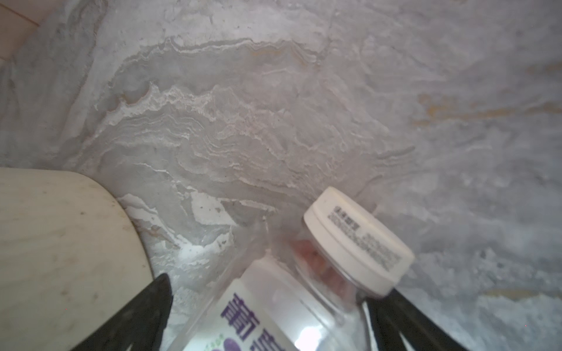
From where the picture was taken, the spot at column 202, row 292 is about 5.3 inches away.
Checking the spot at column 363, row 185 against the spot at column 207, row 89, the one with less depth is the spot at column 363, row 185.
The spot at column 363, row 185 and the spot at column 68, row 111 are 10.0 inches apart.
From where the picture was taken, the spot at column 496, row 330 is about 3.3 inches away.
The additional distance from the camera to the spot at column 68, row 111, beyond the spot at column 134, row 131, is 1.1 inches.
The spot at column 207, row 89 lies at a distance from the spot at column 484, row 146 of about 5.9 inches.
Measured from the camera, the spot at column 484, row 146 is 3.4 inches away.
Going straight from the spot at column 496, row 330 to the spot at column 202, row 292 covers 6.0 inches.
